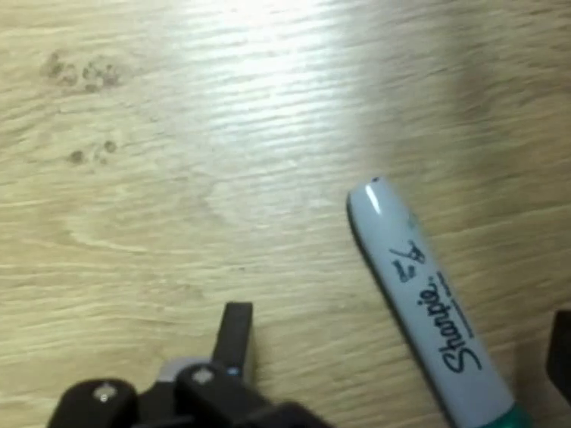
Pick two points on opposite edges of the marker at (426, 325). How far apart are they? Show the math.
Real size ≈ 2.1 cm
Edges: (405, 338), (460, 307)
Apparent size = sqrt((460 - 405)^2 + (338 - 307)^2) = 63 px
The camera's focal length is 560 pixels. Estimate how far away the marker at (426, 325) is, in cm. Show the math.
Distance from the camera = focal length * real size / apparent size = 560 * 2.1 / 63 = 18.7 cm
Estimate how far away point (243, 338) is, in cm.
13.5
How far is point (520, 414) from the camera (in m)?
0.186
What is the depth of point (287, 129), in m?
0.199
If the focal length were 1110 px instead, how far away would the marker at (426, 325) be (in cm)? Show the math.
Distance from the camera = focal length * real size / apparent size = 1110 * 2.1 / 63 = 37.0 cm
